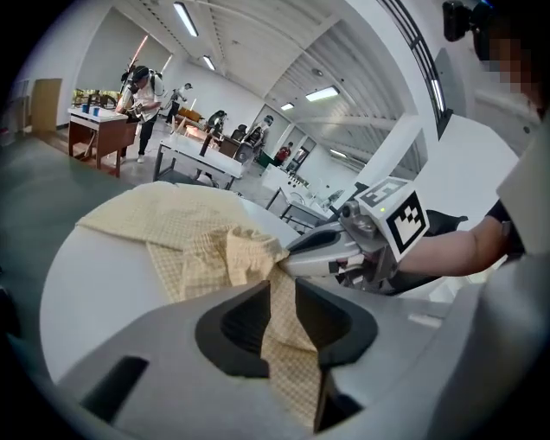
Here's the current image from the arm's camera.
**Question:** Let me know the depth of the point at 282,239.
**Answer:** about 31.3 centimeters

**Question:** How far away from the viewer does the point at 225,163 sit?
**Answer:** about 110.9 centimeters

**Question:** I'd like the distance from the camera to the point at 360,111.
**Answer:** about 201.6 centimeters

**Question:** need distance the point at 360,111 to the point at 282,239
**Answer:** about 346.1 centimeters

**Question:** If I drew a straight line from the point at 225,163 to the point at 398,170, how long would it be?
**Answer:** about 426.2 centimeters

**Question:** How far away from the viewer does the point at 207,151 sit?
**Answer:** about 106.7 centimeters

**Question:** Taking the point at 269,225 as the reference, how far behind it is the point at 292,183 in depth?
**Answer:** about 364.3 centimeters

